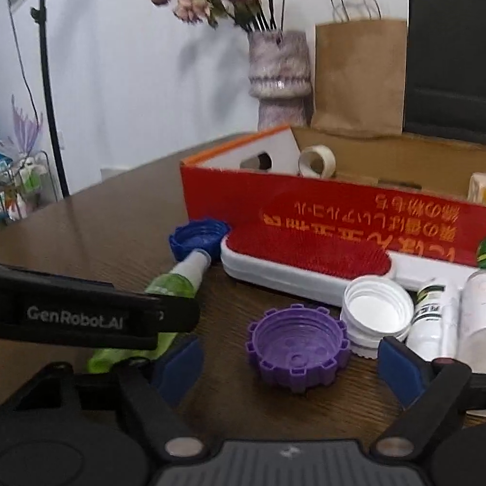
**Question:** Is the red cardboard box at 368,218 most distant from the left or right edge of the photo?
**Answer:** left

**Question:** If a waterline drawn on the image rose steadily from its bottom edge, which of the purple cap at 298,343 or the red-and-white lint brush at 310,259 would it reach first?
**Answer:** the purple cap

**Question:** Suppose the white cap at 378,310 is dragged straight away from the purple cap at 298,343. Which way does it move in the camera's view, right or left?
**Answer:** right

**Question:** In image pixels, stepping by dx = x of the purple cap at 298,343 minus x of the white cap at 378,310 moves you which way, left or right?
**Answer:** left

